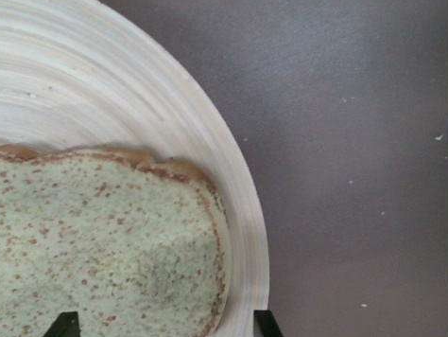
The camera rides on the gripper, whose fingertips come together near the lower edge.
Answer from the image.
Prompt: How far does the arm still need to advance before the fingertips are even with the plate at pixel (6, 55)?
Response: Approx. 2.8 cm

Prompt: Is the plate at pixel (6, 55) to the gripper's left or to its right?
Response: Left

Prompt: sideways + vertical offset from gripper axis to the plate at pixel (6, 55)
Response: Left 7.8 cm, up 12.3 cm

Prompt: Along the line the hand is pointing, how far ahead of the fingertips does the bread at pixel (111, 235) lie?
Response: Approx. 2.4 cm

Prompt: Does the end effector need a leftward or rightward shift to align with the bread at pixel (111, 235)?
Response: Left

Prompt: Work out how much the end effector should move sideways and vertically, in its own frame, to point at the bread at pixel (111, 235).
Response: Left 2.9 cm, up 3.5 cm

